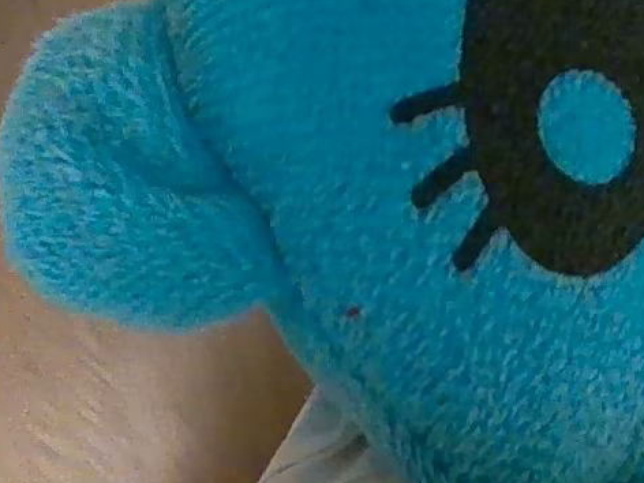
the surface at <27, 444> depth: 61 cm.
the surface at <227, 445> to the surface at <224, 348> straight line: 8 cm.
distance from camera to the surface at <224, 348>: 64 cm.
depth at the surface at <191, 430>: 65 cm.
